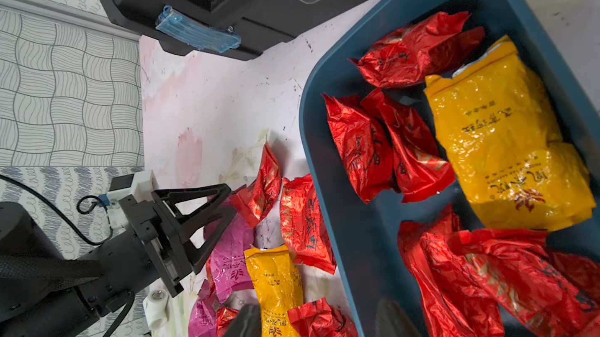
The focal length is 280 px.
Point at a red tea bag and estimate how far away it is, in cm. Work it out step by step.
Pixel: (424, 172)
Edges: (390, 98), (432, 195)
Span in pixels = √((432 - 390)² + (195 - 98)²) = 106 px
Real span ≈ 7.4 cm
Distance = focal length · real span / span in pixels = 280 · 7.4 / 106 = 19.5 cm
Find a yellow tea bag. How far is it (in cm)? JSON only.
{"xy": [521, 174], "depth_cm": 16.8}
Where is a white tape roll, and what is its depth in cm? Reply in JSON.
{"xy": [156, 301], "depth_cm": 57.8}
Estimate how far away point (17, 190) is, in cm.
56.9
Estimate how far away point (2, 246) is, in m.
0.191
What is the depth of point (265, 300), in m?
0.330
